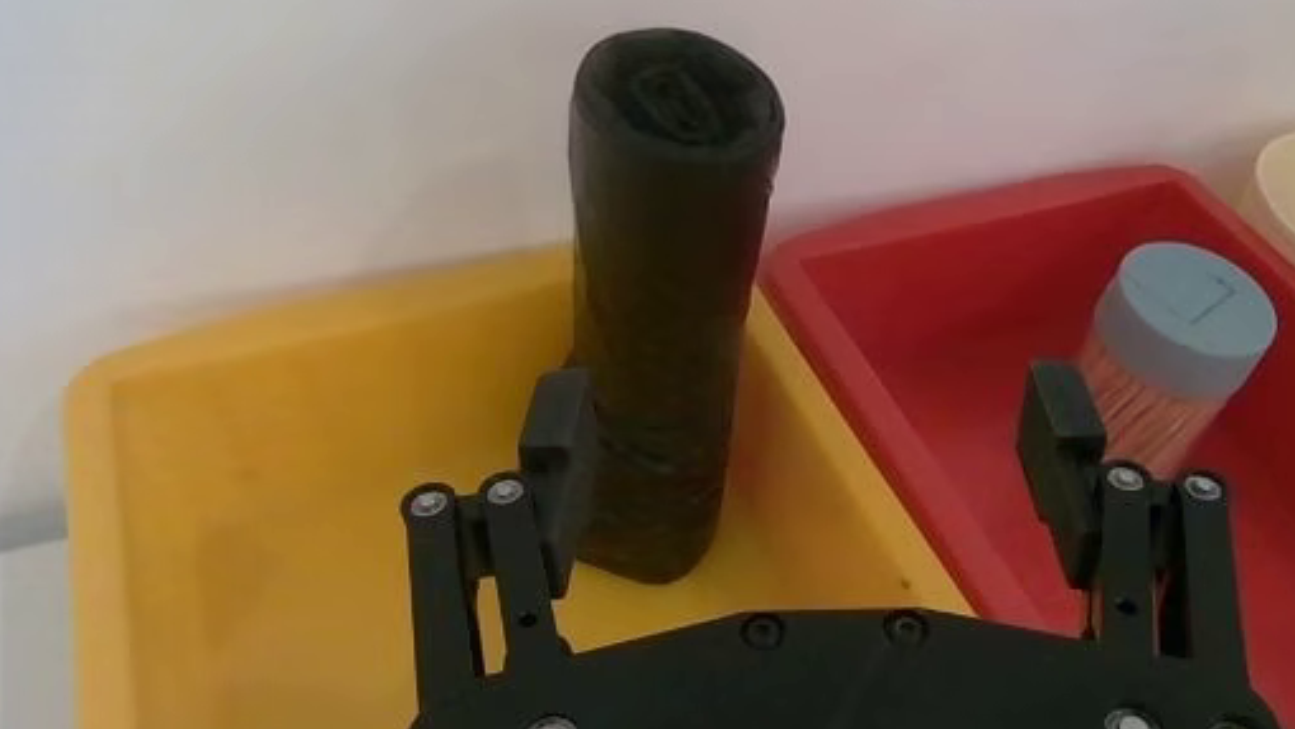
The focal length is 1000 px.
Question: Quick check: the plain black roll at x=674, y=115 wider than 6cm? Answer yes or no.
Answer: no

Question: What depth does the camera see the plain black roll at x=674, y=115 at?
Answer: Estimated at 20.5cm.

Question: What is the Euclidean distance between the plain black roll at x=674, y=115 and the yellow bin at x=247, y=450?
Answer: That's roughly 17.1cm.

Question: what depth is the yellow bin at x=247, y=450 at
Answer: About 28.2cm from the camera.

